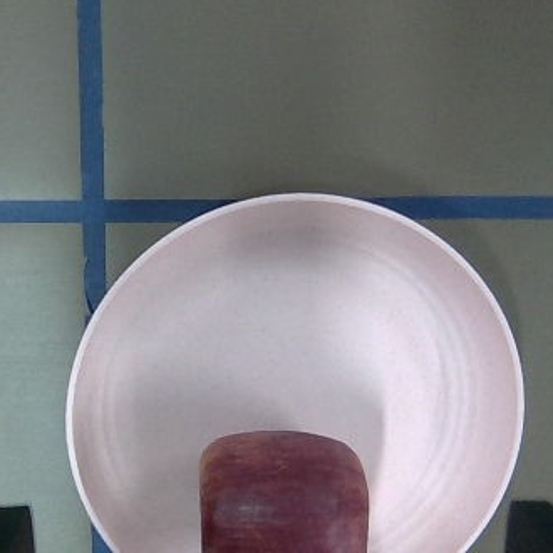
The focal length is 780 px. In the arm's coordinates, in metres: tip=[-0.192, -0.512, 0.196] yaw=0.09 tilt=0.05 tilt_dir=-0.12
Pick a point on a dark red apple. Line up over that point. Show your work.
Dark red apple: pixel (285, 493)
Where the gripper would land: (226, 328)
Offset right in the image ≈ 0.019 m
Offset up in the image ≈ -0.050 m
Image right, in the arm's axes = (cos(yaw), sin(yaw)) = (cos(0.09), sin(0.09)) = (0.996, 0.090)
Image up, in the arm's axes = (-sin(yaw), cos(yaw)) = (-0.090, 0.996)
Move = offset right × image right + offset up × image up = 0.019 × (0.996, 0.090) + (-0.050) × (-0.090, 0.996) = (0.023, -0.048) m
Goal = tip + move = (-0.192, -0.512) + (0.023, -0.048) = (-0.169, -0.560) m
Distance to move = √(0.023² + (-0.048)²) = 0.053 m
Lined up before the move (within 0.02 m)? 0.053 ≥ 0.02, so no
